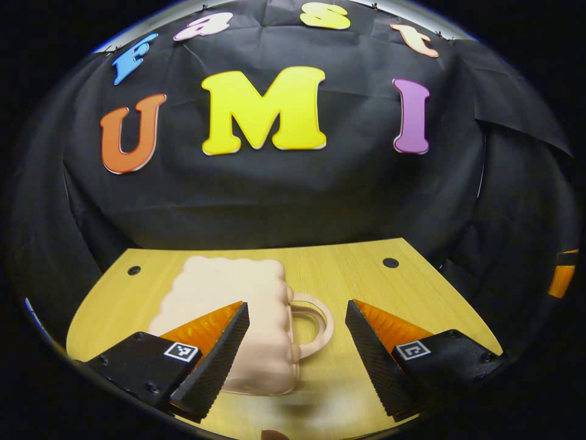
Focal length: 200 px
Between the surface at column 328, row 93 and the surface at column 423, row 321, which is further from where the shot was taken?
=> The surface at column 328, row 93.
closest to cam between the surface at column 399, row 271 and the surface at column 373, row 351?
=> The surface at column 373, row 351.
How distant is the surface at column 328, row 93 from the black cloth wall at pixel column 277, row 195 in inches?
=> Approx. 14.8 inches.
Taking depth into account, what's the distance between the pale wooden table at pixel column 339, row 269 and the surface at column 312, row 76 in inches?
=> Approx. 25.5 inches.
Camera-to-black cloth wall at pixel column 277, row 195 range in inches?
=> Approx. 22.1 inches.
